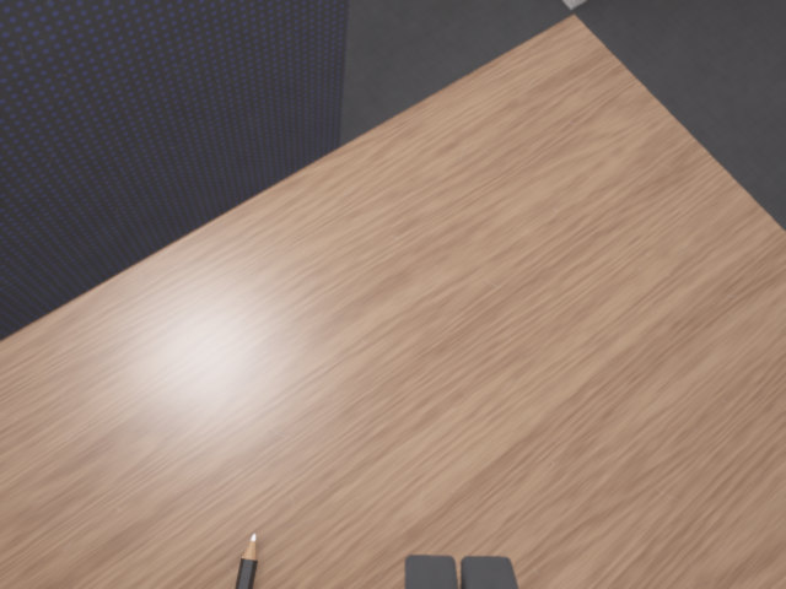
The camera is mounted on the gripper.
Input: What's the distance from my viewpoint to the surface at (617,574)?
Output: 37 cm
Input: Measure how far the surface at (488,374) is from the gripper's fingertips.
Output: 28 cm
Input: What's the approach-axis offset to the surface at (598,550) from the fingertips?
Output: 23 cm
